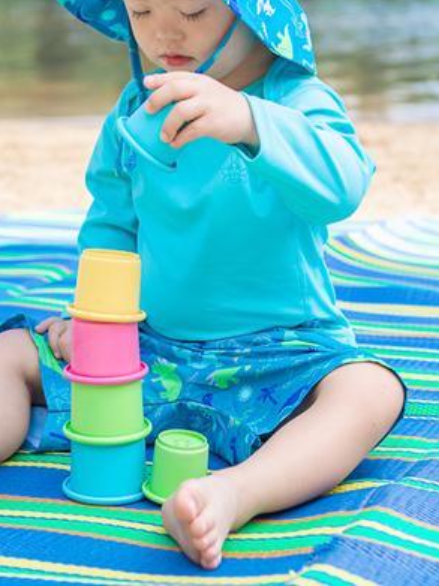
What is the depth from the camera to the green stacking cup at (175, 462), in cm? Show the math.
Edge pixels: (162, 431), (161, 505)
True size across the view: about 12.3 cm
Size in pixels = sqrt((162 - 161)^2 + (505 - 431)^2) = 74 px
Focal length: about 1220 px
Distance from the camera = focal length * true size / size in pixels = 1220 * 12.3 / 74 = 202.8 cm
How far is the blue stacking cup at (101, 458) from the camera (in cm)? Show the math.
Edge pixels: (64, 431), (150, 431)
True size across the view: about 14.4 cm
Size in pixels = 150 - 64 = 86 px
Distance from the camera = focal length * true size / size in pixels = 1220 * 14.4 / 86 = 204.3 cm
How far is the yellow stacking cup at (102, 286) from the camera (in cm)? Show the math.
Edge pixels: (70, 313), (143, 314)
True size across the view: about 12.1 cm
Size in pixels = sqrt((143 - 70)^2 + (314 - 313)^2) = 73 px
Distance from the camera = focal length * true size / size in pixels = 1220 * 12.1 / 73 = 202.2 cm
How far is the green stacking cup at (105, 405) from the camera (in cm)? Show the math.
Edge pixels: (70, 405), (143, 405)
True size across the view: about 12.1 cm
Size in pixels = 143 - 70 = 73 px
Distance from the camera = focal length * true size / size in pixels = 1220 * 12.1 / 73 = 202.2 cm
